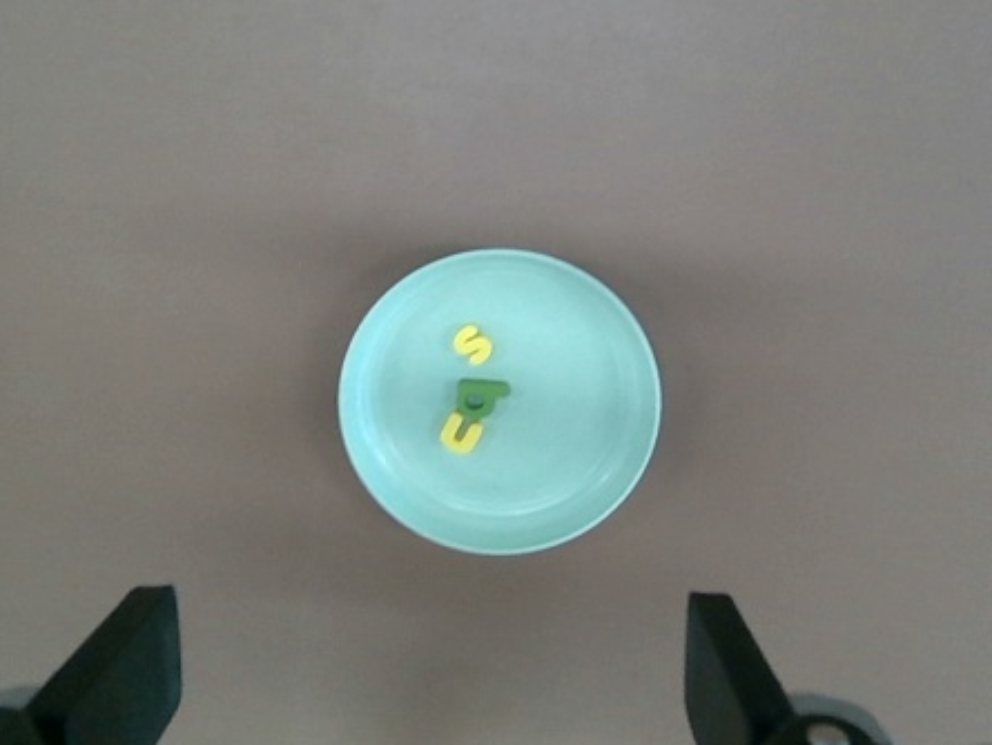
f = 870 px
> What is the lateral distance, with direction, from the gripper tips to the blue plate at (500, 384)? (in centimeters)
For the blue plate at (500, 384): 1.6 cm right.
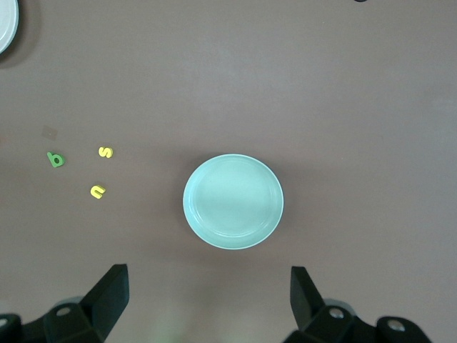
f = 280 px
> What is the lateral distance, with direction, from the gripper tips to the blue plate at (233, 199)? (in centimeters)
For the blue plate at (233, 199): 2.2 cm right.
